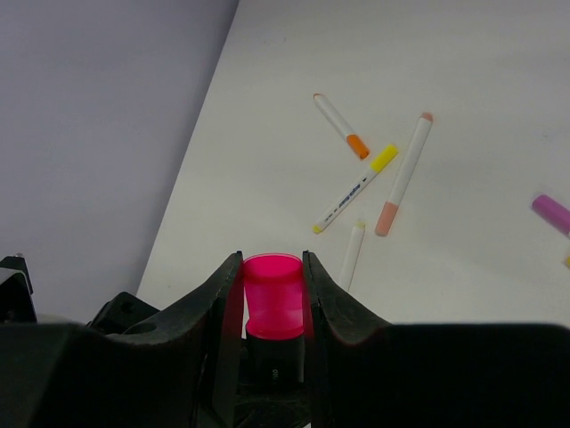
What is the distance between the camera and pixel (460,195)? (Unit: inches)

Looks like 11.8 inches.

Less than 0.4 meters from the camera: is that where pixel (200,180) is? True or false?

False.

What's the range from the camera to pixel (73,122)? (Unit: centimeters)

Maybe 54.2 centimeters.

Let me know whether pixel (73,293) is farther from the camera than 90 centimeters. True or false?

False.

